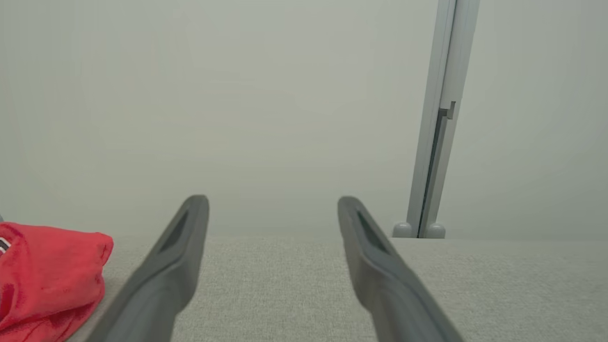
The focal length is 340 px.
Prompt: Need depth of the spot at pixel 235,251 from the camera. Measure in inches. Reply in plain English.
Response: From the viewpoint of this photo, the spot at pixel 235,251 is 16 inches away.

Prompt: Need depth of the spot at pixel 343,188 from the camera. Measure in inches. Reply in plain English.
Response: From the viewpoint of this photo, the spot at pixel 343,188 is 28 inches away.

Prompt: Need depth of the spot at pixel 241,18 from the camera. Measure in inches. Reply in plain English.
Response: From the viewpoint of this photo, the spot at pixel 241,18 is 24 inches away.

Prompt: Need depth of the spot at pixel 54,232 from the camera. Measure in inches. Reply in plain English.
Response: From the viewpoint of this photo, the spot at pixel 54,232 is 11 inches away.

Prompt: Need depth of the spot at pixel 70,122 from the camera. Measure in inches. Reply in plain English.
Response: From the viewpoint of this photo, the spot at pixel 70,122 is 27 inches away.

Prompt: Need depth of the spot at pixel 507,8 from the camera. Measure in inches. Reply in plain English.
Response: From the viewpoint of this photo, the spot at pixel 507,8 is 24 inches away.

